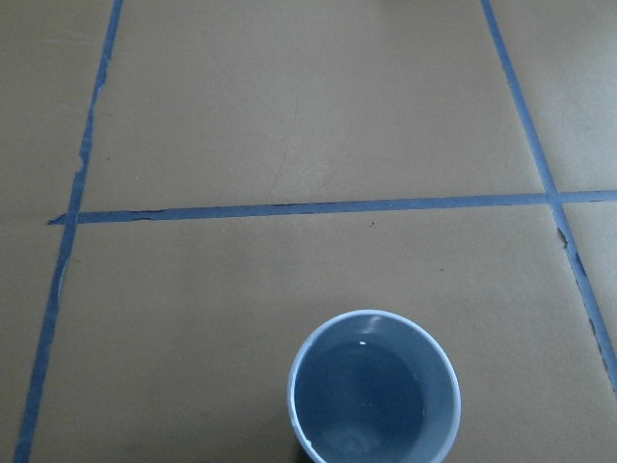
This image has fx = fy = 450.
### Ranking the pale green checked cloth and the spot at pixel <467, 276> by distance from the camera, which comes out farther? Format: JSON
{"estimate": null}

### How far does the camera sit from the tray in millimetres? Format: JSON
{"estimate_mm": null}

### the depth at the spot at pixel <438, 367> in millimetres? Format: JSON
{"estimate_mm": 220}

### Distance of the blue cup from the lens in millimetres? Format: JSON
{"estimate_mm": 285}

